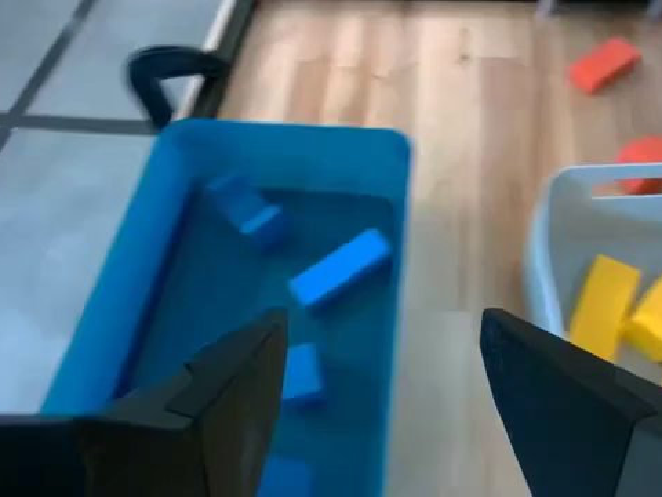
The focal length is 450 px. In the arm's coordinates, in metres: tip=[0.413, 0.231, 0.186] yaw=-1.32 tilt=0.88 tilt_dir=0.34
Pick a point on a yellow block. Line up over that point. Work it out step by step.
Yellow block: pixel (611, 282)
Where the gripper would land: (403, 440)
Gap right in the image ≈ 0.145 m
Gap up in the image ≈ 0.095 m
Image right, in the arm's axes = (cos(yaw), sin(yaw)) = (cos(-1.32), sin(-1.32)) = (0.248, -0.969)
Image up, in the arm's axes = (-sin(yaw), cos(yaw)) = (0.969, 0.248)
Move = gap right × image right + gap up × image up = 0.145 × (0.248, -0.969) + 0.095 × (0.969, 0.248) = (0.128, -0.117) m
Goal = tip + move = (0.413, 0.231) + (0.128, -0.117) = (0.541, 0.114) m
Distance to move = √(0.128² + (-0.117)²) = 0.173 m
Lined up before the move (within 0.02 m)? 0.173 ≥ 0.02, so no
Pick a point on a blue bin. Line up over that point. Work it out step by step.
Blue bin: pixel (188, 282)
Where the gripper would land: (403, 440)
Gap right in the image ≈ -0.156 m
Gap up in the image ≈ 0.112 m
Image right, in the arm's axes = (cos(yaw), sin(yaw)) = (cos(-1.32), sin(-1.32)) = (0.248, -0.969)
Image up, in the arm's axes = (-sin(yaw), cos(yaw)) = (0.969, 0.248)
Move = gap right × image right + gap up × image up = -0.156 × (0.248, -0.969) + 0.112 × (0.969, 0.248) = (0.070, 0.179) m
Goal = tip + move = (0.413, 0.231) + (0.070, 0.179) = (0.483, 0.410) m
Distance to move = √(0.070² + 0.179²) = 0.192 m
Lined up before the move (within 0.02 m)? 0.192 ≥ 0.02, so no
